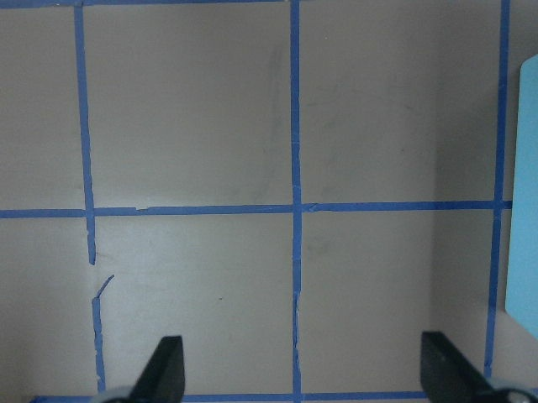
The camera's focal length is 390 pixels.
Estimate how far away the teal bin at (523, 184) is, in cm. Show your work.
Actual size ≈ 29.4 cm
Opposite edges: (521, 65), (521, 325)
Size in the image = 325 - 65 = 260 px
Distance = focal length * actual size / size in the image = 390 * 29.4 / 260 = 44.1 cm
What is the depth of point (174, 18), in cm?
43.4
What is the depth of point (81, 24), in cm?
43.6
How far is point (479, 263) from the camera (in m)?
0.467
